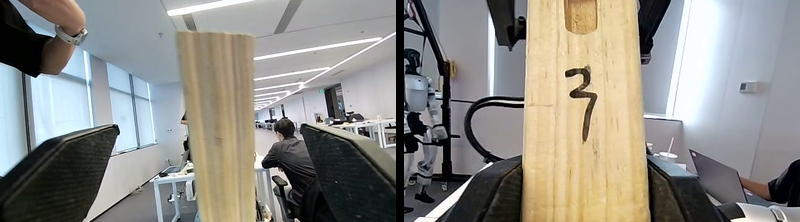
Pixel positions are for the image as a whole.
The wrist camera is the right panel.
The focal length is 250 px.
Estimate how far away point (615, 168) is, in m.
0.077
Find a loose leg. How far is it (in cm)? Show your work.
Location: (584, 173)
Edge pixels: (524, 123), (644, 123)
Apparent size = 644 - 524 = 120 px
Actual size: about 4.0 cm
Depth = focal length * actual size / apparent size = 250 * 4.0 / 120 = 8.3 cm
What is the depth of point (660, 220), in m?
0.075
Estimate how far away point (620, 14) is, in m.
0.089
